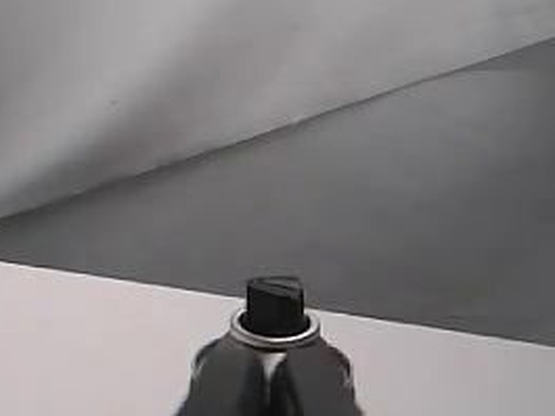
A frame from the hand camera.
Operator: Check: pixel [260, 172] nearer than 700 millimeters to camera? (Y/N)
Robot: N.
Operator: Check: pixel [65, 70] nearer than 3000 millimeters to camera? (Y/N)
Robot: Y.
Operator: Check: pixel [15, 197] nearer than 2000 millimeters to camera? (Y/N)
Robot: Y.
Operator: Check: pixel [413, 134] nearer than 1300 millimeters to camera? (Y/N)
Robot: Y.
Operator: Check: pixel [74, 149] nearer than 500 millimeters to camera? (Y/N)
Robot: N.
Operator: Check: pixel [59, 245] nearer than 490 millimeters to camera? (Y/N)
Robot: N.
